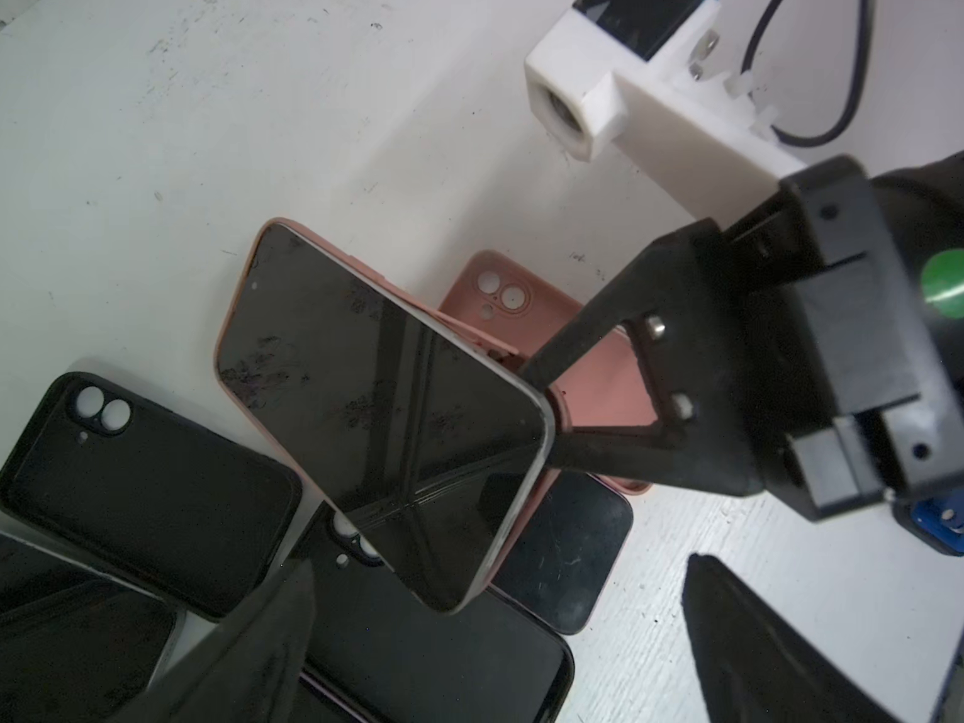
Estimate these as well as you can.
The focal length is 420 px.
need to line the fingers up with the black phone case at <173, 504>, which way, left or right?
left
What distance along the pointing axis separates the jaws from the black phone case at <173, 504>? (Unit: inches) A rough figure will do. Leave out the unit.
4
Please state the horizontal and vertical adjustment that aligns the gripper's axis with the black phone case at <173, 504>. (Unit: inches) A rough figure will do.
left by 7, down by 3
